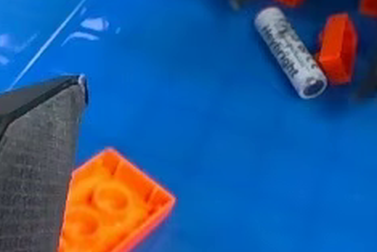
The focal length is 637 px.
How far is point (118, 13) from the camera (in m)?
0.29
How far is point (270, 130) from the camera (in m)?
0.25
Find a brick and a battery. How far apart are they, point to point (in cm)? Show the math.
Brick: pixel (337, 48), depth ≈ 27.0 cm
Battery: pixel (289, 52), depth ≈ 26.6 cm
Gap across the image ≈ 2.1 cm
Depth gap = 27.0 − 26.6 = 0.4 cm
Distance = √(gap across the image² + depth gap²) = √(2.1² + 0.4²) = 2.1 cm
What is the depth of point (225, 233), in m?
0.21
